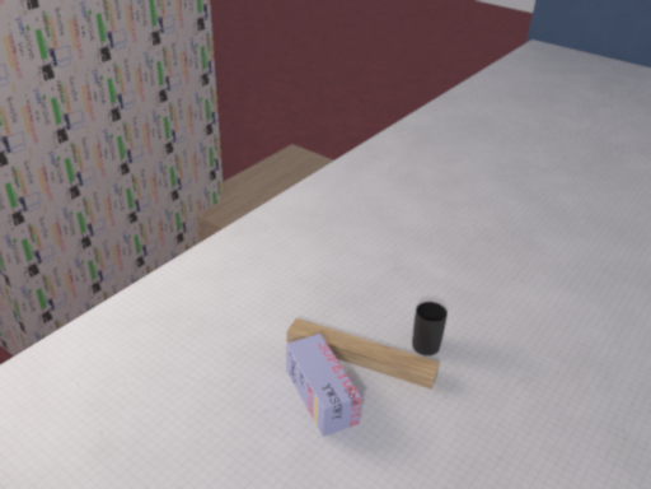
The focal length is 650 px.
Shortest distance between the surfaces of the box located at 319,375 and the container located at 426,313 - 0.095 meters
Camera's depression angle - 36°
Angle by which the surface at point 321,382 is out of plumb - 90°
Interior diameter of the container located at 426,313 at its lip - 0.030 meters
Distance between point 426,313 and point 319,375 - 0.145 meters
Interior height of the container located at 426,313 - 0.045 meters
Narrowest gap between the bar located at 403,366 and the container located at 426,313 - 0.018 meters
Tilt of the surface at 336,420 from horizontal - 90°
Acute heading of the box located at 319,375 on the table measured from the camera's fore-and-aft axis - 26°
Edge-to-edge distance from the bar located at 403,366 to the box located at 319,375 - 0.009 meters
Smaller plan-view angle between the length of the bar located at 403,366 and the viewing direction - 69°
